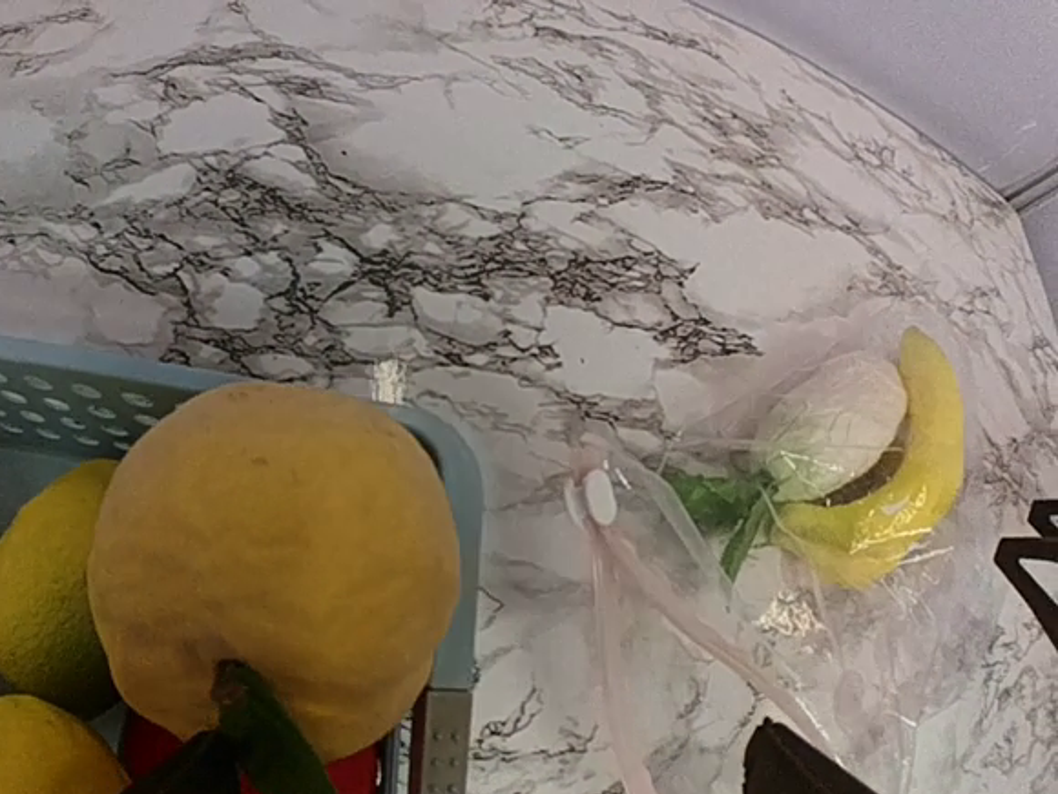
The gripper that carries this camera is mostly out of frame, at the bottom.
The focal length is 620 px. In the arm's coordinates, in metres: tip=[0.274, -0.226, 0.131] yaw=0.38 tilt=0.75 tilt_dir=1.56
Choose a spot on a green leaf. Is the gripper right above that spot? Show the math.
Green leaf: pixel (281, 765)
Going straight down, the gripper lands at: (435, 731)
Offset right in the image: about -0.034 m
Offset up in the image: about 0.002 m
Image right, in the arm's axes = (cos(yaw), sin(yaw)) = (cos(0.38), sin(0.38)) = (0.929, 0.371)
Image up, in the arm's axes = (-sin(yaw), cos(yaw)) = (-0.371, 0.929)
Move = offset right * image right + offset up * image up = -0.034 * (0.929, 0.371) + 0.002 * (-0.371, 0.929) = (-0.032, -0.011) m
Target = tip + move = (0.274, -0.226) + (-0.032, -0.011) = (0.242, -0.237) m
Length of the move = sqrt((-0.032)^2 + (-0.011)^2) = 0.034 m
Lined up (within 0.02 m)? 0.034 >= 0.02, so no
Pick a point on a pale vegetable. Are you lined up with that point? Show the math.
Pale vegetable: pixel (829, 429)
Going straight down, the gripper lands at: (435, 731)
Offset right in the image: about 0.187 m
Offset up in the image: about 0.098 m
Image right, in the arm's axes = (cos(yaw), sin(yaw)) = (cos(0.38), sin(0.38)) = (0.929, 0.371)
Image up, in the arm's axes = (-sin(yaw), cos(yaw)) = (-0.371, 0.929)
Move = offset right * image right + offset up * image up = 0.187 * (0.929, 0.371) + 0.098 * (-0.371, 0.929) = (0.137, 0.160) m
Target = tip + move = (0.274, -0.226) + (0.137, 0.160) = (0.411, -0.066) m
Length of the move = sqrt(0.137^2 + 0.160^2) = 0.211 m
Lined up (within 0.02 m)? 0.211 >= 0.02, so no
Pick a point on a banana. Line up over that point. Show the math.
Banana: pixel (852, 543)
Going straight down, the gripper lands at: (435, 731)
Offset right in the image: about 0.202 m
Offset up in the image: about 0.048 m
Image right, in the arm's axes = (cos(yaw), sin(yaw)) = (cos(0.38), sin(0.38)) = (0.929, 0.371)
Image up, in the arm's axes = (-sin(yaw), cos(yaw)) = (-0.371, 0.929)
Move = offset right * image right + offset up * image up = 0.202 * (0.929, 0.371) + 0.048 * (-0.371, 0.929) = (0.170, 0.120) m
Target = tip + move = (0.274, -0.226) + (0.170, 0.120) = (0.444, -0.106) m
Length of the move = sqrt(0.170^2 + 0.120^2) = 0.208 m
Lined up already (within 0.02 m)? 0.208 >= 0.02, so no
